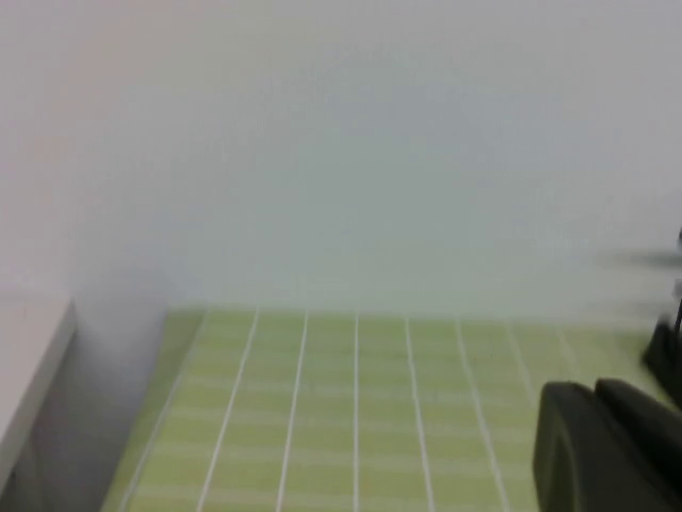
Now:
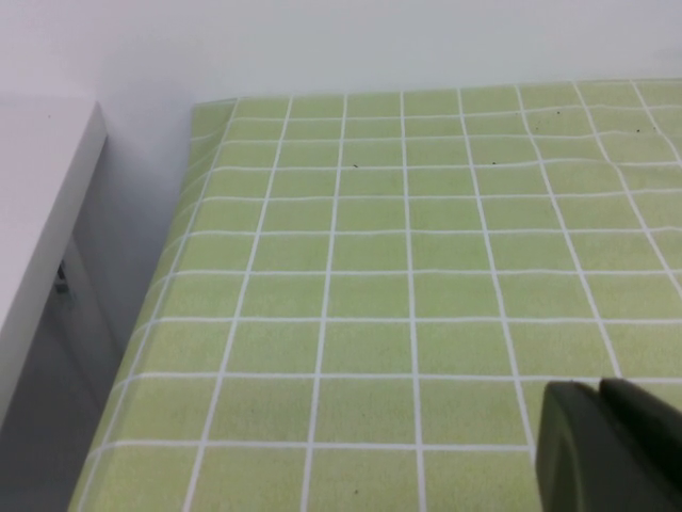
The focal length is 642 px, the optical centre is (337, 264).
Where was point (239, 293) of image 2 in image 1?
out of view
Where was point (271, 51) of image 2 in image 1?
[243, 272]
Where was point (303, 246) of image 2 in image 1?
[257, 477]
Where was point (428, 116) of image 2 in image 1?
[380, 342]
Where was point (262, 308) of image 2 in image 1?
out of view
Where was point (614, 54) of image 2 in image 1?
[541, 300]
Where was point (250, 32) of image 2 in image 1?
[227, 255]
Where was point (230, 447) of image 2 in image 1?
out of view
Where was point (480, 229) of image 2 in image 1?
[421, 470]
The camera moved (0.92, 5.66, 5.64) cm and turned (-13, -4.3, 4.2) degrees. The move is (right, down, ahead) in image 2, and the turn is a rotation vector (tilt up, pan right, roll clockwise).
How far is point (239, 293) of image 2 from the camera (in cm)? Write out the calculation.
Match in image 1: out of view, so can't triangulate
Depth ~ 38.4 cm
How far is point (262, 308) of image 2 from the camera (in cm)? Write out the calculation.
Match in image 1: out of view, so can't triangulate
Depth ~ 37.3 cm
